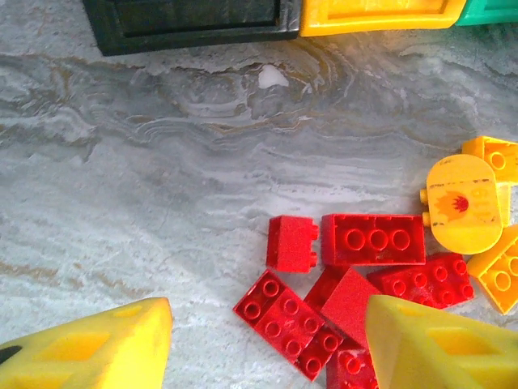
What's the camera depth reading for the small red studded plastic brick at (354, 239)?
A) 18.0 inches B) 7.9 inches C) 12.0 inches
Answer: B) 7.9 inches
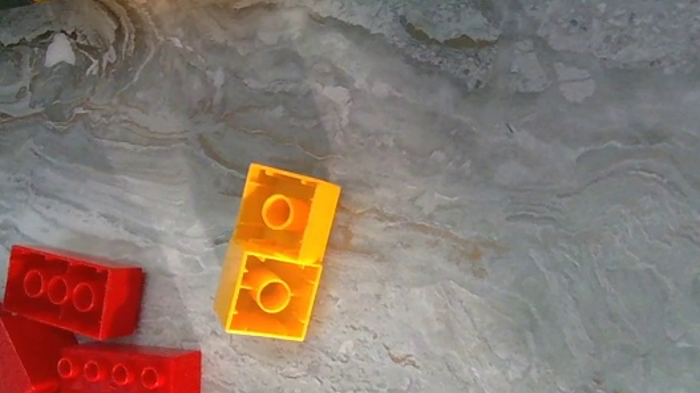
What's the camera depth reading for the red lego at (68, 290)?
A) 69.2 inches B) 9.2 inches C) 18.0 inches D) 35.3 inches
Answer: B) 9.2 inches
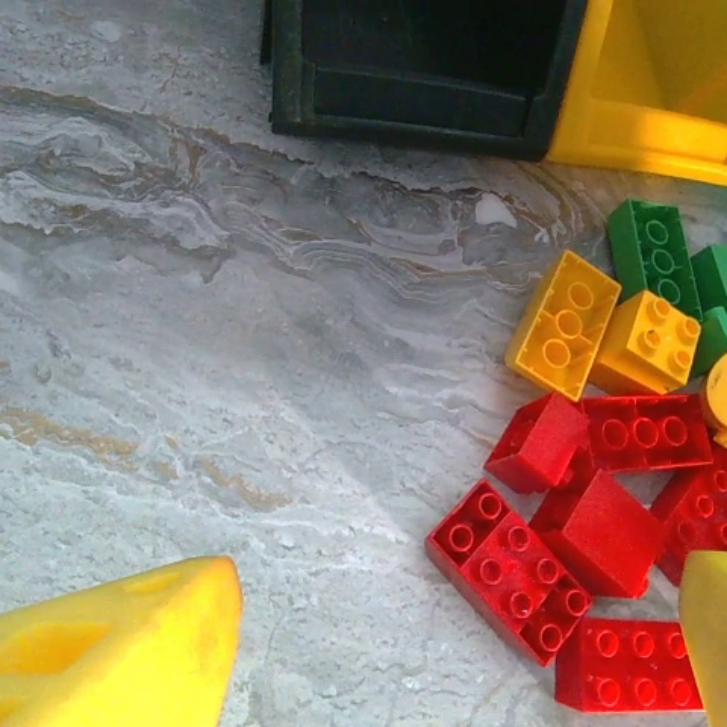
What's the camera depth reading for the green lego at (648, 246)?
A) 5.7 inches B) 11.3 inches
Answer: B) 11.3 inches
